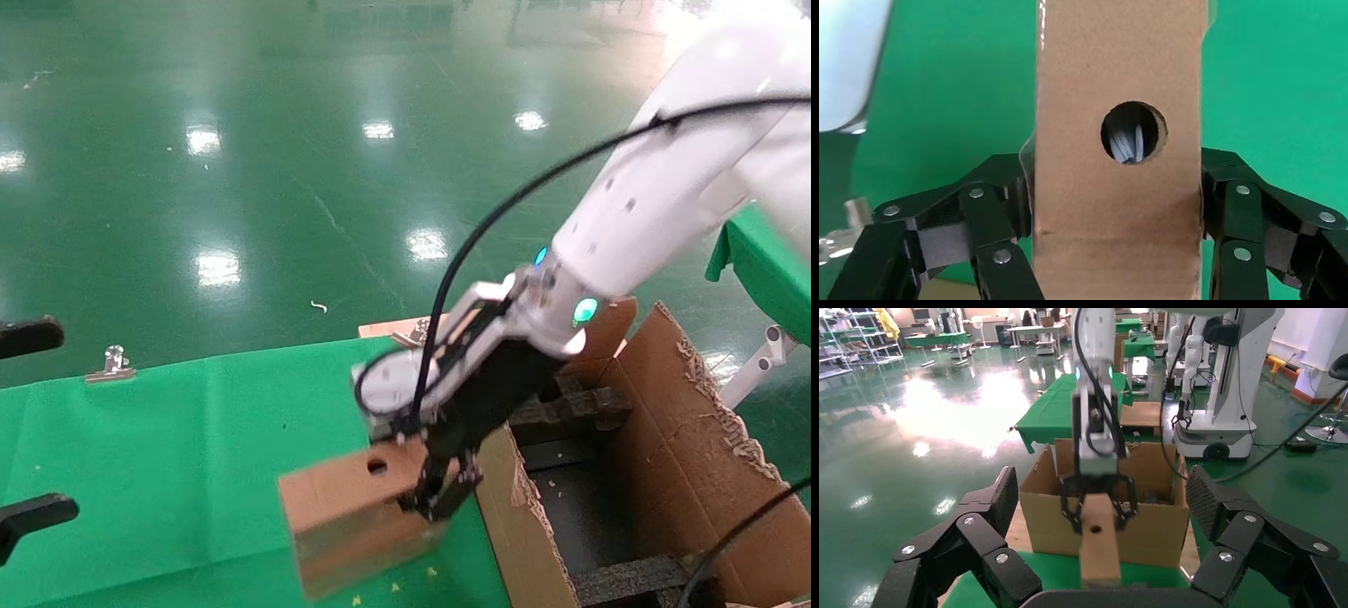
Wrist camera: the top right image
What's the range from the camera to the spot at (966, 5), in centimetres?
40.2 cm

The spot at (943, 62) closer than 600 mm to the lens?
yep

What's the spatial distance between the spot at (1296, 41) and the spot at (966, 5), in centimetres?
33.2 cm

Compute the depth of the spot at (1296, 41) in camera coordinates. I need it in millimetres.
408 mm

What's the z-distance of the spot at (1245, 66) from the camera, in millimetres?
411 mm

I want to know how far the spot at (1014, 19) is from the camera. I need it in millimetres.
400 mm

